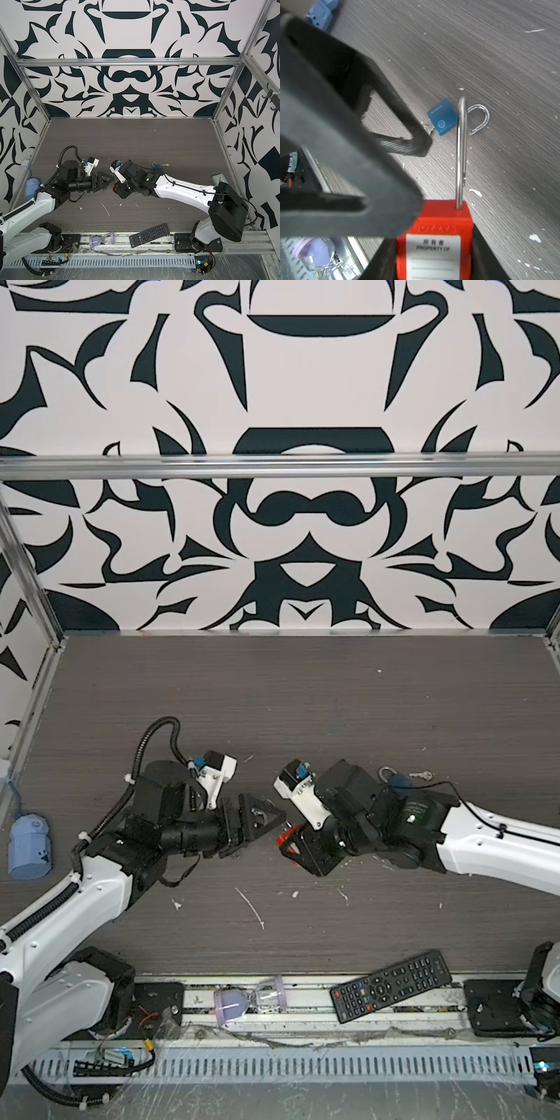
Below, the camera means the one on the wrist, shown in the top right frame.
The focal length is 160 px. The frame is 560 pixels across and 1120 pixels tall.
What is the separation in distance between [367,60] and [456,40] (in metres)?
0.180

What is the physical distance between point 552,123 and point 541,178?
0.063m

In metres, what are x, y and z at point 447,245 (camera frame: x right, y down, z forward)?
(0.014, 0.048, 0.075)

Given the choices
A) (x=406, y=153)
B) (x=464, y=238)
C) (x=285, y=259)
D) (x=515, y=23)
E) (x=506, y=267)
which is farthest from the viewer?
(x=285, y=259)

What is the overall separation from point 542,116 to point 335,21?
426mm

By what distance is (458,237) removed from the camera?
0.074 m

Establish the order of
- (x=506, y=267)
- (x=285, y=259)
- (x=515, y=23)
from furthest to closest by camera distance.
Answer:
(x=285, y=259) → (x=515, y=23) → (x=506, y=267)

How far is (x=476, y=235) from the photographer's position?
0.076 metres

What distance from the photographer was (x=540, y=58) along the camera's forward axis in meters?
0.190

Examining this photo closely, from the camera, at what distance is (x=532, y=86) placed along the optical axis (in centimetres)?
18.8

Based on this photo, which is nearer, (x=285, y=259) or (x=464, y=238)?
(x=464, y=238)

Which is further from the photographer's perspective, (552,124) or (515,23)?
(515,23)

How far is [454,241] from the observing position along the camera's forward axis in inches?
2.92

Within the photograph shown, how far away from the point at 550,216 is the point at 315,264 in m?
0.310

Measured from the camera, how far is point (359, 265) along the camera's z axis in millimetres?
236

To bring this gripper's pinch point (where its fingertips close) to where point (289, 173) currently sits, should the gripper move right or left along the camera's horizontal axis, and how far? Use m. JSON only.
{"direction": "left", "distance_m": 0.246}

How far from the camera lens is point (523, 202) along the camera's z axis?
6.74 inches

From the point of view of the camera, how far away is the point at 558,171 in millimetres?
163

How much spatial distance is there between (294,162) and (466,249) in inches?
13.48

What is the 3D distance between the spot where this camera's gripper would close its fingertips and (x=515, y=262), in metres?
0.146

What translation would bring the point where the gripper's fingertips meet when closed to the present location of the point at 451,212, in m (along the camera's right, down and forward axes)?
(0.009, -0.017, -0.015)

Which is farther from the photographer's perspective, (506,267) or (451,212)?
(506,267)

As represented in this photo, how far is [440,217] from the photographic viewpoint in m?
0.076

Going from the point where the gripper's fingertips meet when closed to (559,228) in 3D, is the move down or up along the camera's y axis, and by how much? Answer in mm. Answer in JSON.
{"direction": "down", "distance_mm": 38}

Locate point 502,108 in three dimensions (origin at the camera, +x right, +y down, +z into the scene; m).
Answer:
(0.109, -0.039, 0.197)

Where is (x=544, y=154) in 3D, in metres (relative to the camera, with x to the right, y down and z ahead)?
(0.146, 0.016, 0.171)

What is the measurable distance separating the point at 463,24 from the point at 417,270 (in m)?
0.287
